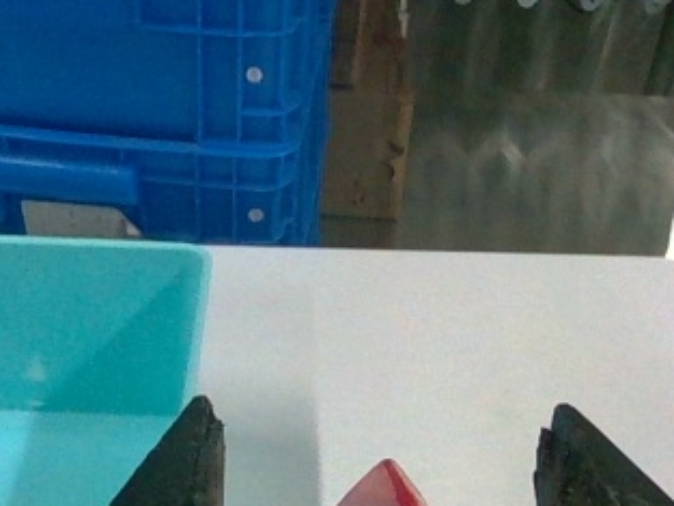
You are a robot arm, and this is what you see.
The z-distance from the camera to point (283, 31) is 55cm.
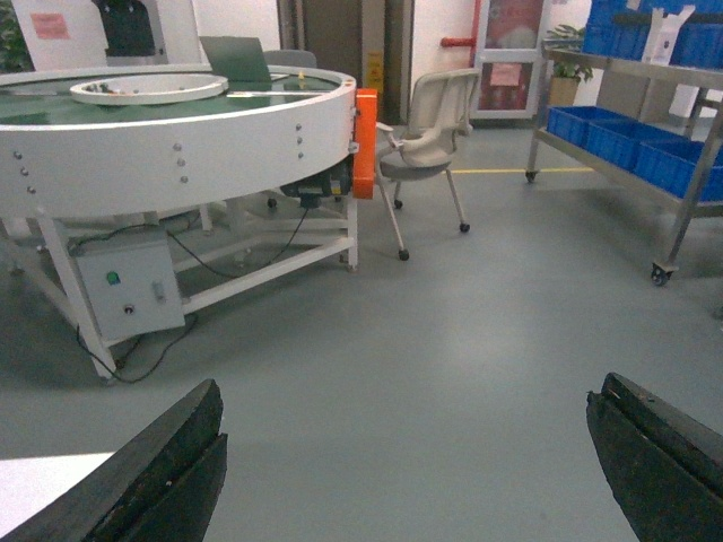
The z-distance from the camera to point (656, 498) is 8cm.
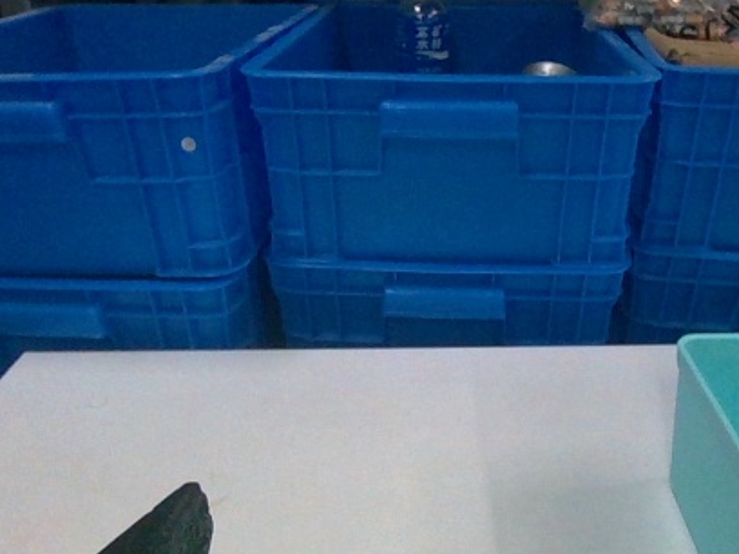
The z-distance from the camera to point (618, 457) is 46cm.
